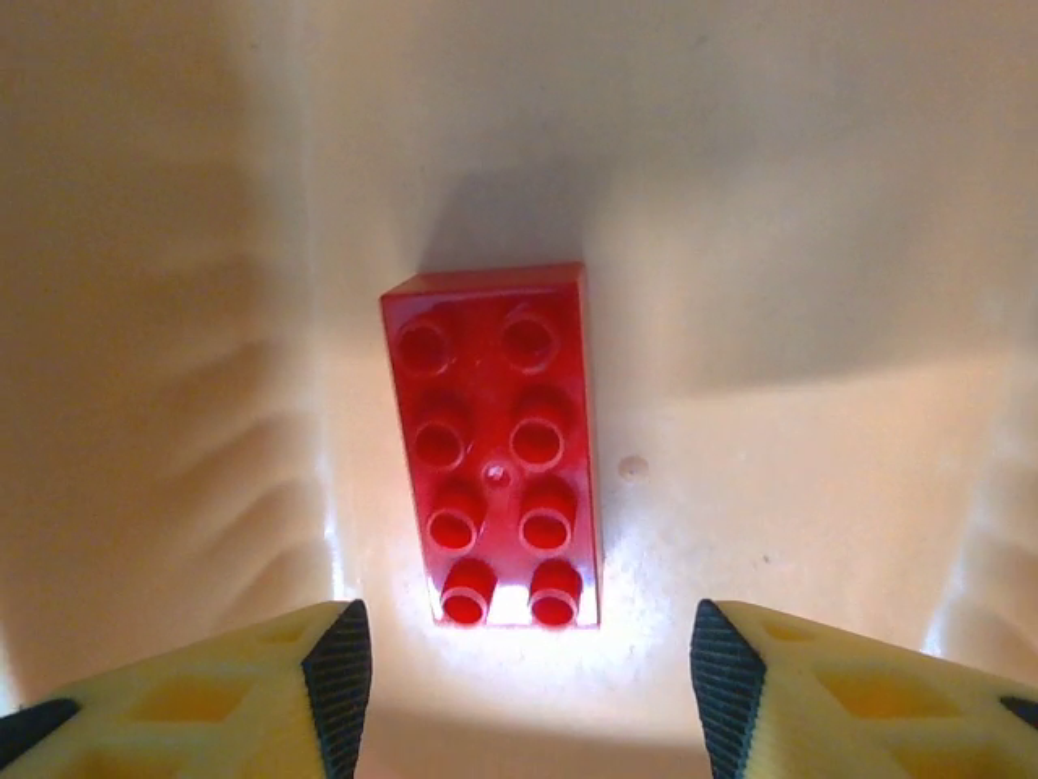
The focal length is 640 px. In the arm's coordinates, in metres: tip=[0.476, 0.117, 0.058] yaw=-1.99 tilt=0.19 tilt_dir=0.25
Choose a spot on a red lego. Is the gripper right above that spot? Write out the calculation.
Red lego: pixel (495, 447)
Going straight down, the gripper lands at: (542, 563)
Offset right in the image ≈ -0.008 m
Offset up in the image ≈ 0.021 m
Image right, in the arm's axes = (cos(yaw), sin(yaw)) = (cos(-1.99), sin(-1.99)) = (-0.407, -0.913)
Image up, in the arm's axes = (-sin(yaw), cos(yaw)) = (0.913, -0.407)
Move = offset right * image right + offset up * image up = -0.008 * (-0.407, -0.913) + 0.021 * (0.913, -0.407) = (0.022, -0.001) m
Goal = tip + move = (0.476, 0.117) + (0.022, -0.001) = (0.498, 0.116) m
Length of the move = sqrt(0.022^2 + (-0.001)^2) = 0.022 m
Lined up (within 0.02 m)? 0.022 >= 0.02, so no
